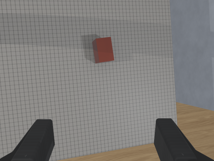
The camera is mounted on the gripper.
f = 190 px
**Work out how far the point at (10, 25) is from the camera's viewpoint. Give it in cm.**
From the viewpoint of this photo, the point at (10, 25) is 40.0 centimetres away.

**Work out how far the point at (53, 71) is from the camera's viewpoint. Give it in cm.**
From the viewpoint of this photo, the point at (53, 71) is 42.4 centimetres away.

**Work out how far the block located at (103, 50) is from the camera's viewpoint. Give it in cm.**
From the viewpoint of this photo, the block located at (103, 50) is 40.3 centimetres away.

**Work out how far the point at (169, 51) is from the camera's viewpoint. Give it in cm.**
From the viewpoint of this photo, the point at (169, 51) is 49.2 centimetres away.

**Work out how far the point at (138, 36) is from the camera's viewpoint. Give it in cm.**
From the viewpoint of this photo, the point at (138, 36) is 47.0 centimetres away.

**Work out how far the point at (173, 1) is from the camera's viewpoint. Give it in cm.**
From the viewpoint of this photo, the point at (173, 1) is 99.7 centimetres away.

